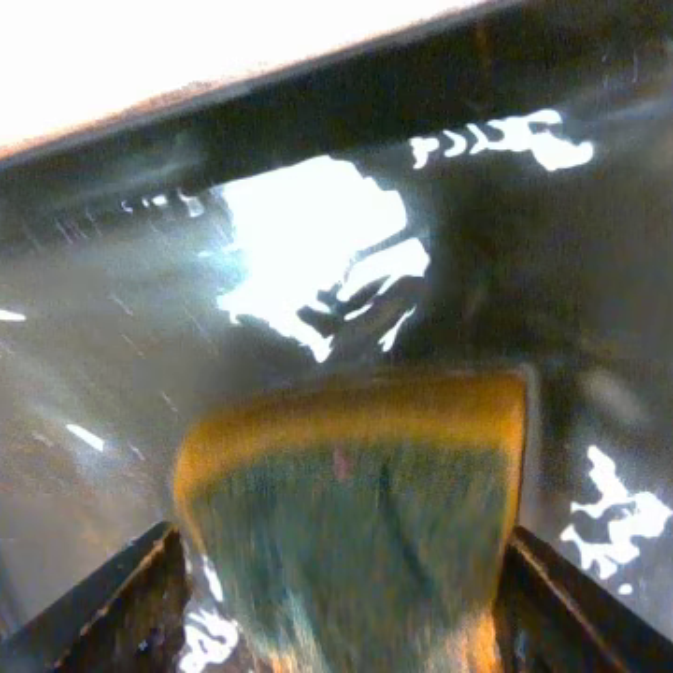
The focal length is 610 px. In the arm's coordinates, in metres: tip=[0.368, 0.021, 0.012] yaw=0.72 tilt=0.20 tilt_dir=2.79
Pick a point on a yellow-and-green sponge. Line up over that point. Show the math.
Yellow-and-green sponge: pixel (352, 475)
Where the gripper would land: (335, 556)
Offset right in the picture ≈ 0.002 m
Offset up in the picture ≈ 0.019 m
Picture right, in the arm's axes = (cos(yaw), sin(yaw)) = (cos(0.72), sin(0.72)) = (0.752, 0.659)
Picture up, in the arm's axes = (-sin(yaw), cos(yaw)) = (-0.659, 0.752)
Move = offset right × picture right + offset up × picture up = 0.002 × (0.752, 0.659) + 0.019 × (-0.659, 0.752) = (-0.011, 0.016) m
Target = tip + move = (0.368, 0.021) + (-0.011, 0.016) = (0.357, 0.037) m
Distance to move = √((-0.011)² + 0.016²) = 0.019 m
Lined up before moving (within 0.02 m)? 0.019 < 0.02, so yes
